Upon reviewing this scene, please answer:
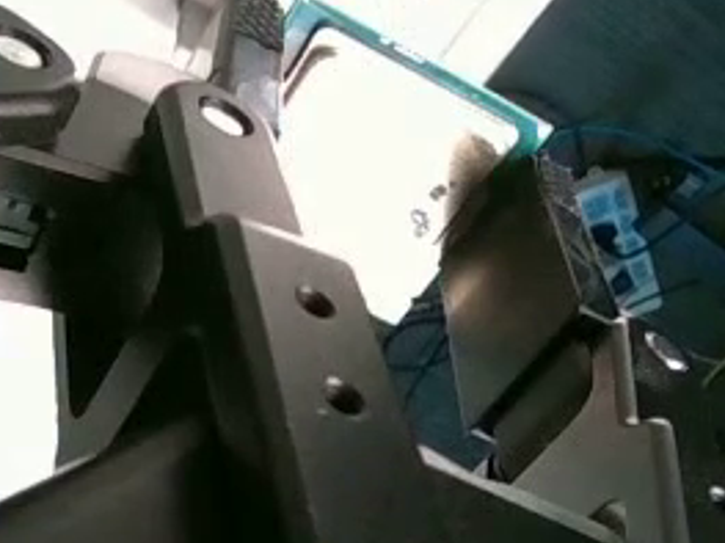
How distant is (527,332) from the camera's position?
0.472ft

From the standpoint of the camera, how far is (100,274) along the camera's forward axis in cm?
11.3

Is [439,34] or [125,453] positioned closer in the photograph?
[125,453]

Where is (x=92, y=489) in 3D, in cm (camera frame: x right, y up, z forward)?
(-1.9, -1.5, 7.5)

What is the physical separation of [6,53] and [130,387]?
0.116 ft

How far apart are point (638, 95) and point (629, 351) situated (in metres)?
1.294

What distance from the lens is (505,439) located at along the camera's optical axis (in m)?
0.140

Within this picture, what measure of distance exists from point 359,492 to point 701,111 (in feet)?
4.548

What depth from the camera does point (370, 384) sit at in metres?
0.088

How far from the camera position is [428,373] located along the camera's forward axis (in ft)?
5.365

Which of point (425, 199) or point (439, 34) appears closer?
point (425, 199)

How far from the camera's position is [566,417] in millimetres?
132

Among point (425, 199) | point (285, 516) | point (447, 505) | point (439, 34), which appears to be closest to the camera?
point (285, 516)

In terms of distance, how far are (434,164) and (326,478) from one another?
9.1cm

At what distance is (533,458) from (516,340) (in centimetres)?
1.9

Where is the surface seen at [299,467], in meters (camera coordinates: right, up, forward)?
(-0.004, -0.014, 0.075)

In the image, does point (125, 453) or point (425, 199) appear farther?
point (425, 199)

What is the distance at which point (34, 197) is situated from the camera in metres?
0.107

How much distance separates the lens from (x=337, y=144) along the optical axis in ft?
0.516

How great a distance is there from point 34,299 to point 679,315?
5.008ft

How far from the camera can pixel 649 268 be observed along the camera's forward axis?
4.936 feet

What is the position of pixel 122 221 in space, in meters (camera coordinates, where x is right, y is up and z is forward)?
(-0.024, 0.005, 0.111)

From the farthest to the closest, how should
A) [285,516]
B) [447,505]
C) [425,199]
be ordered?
[425,199]
[447,505]
[285,516]
